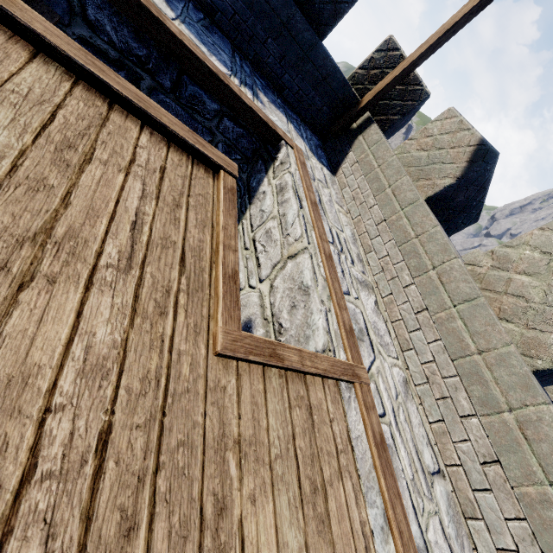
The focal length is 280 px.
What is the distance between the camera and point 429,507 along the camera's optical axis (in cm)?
214

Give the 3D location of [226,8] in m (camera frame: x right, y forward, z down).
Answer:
(-0.74, 4.09, -3.97)

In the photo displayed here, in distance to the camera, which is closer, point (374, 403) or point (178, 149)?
point (178, 149)

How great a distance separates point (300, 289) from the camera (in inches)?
106

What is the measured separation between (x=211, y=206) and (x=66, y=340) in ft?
4.11

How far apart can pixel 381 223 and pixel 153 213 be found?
3433 mm

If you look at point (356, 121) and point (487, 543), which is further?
point (356, 121)

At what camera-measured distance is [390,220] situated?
158 inches

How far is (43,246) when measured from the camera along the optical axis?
1.07 meters

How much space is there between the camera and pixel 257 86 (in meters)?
4.36

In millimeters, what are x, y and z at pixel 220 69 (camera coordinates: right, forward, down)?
(-703, 3488, -2611)

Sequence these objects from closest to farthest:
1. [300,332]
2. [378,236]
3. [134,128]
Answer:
[134,128], [300,332], [378,236]

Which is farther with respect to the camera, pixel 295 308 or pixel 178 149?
pixel 295 308

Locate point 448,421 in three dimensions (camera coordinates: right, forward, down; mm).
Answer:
(1693, 2729, 1428)

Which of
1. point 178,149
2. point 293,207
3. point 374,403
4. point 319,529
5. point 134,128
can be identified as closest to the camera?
point 319,529

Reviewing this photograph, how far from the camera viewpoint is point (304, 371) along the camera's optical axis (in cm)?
176

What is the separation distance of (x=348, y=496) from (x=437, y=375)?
1872 millimetres

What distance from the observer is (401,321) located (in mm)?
3393

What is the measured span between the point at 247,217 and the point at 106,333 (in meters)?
3.10

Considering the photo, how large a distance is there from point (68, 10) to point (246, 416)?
4336 mm

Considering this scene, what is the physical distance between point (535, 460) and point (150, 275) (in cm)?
321

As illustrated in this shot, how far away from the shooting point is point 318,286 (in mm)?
2570

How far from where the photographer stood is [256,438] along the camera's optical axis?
1.33 m
